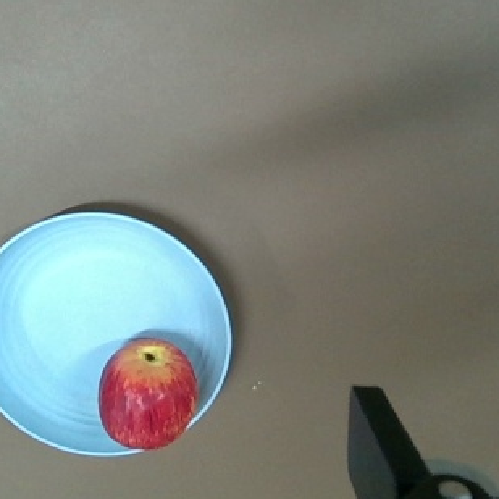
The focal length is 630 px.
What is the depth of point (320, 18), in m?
0.44
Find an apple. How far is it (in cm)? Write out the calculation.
Position in the image: (150, 393)
Endpoints: (148, 338), (148, 449)
Span in the image = 449 - 338 = 111 px
Actual span ~ 7.7 cm
Distance = focal length * actual span / span in the image = 630 * 7.7 / 111 = 43.7 cm
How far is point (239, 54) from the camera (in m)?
0.44
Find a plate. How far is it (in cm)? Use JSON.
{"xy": [55, 307], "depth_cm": 48.2}
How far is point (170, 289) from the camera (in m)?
0.48
